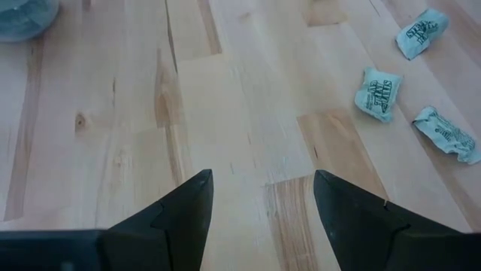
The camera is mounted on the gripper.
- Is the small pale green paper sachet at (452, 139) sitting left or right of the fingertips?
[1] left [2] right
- [2] right
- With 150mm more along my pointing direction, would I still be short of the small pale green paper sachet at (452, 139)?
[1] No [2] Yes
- [1] No
